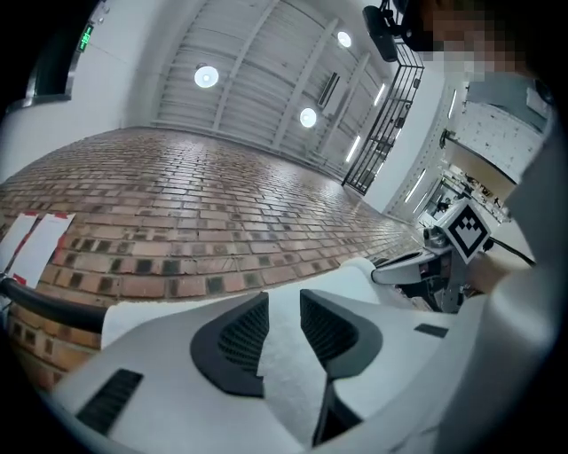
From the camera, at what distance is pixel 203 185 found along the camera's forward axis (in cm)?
65.9

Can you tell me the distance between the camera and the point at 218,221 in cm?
48.9

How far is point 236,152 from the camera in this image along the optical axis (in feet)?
5.758

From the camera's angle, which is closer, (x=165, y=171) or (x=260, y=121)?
(x=165, y=171)

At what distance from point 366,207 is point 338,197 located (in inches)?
37.05

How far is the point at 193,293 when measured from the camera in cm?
25.5

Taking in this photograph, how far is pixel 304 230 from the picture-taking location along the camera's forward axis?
69.6cm

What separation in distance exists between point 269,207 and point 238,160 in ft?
3.454

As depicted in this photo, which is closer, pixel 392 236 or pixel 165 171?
pixel 165 171

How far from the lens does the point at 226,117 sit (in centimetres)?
290.6

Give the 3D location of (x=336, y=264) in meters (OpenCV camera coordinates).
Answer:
(0.242, 0.183, 0.558)

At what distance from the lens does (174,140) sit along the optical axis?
1314 mm

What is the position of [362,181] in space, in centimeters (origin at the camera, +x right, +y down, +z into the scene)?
(229.0, -121.7, 340.4)

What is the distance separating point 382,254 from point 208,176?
4.531ft

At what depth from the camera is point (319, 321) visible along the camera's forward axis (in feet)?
0.247

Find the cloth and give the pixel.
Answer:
(142, 317)

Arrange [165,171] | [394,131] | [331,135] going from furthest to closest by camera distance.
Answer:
[331,135] > [394,131] > [165,171]

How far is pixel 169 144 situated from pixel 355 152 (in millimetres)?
6304
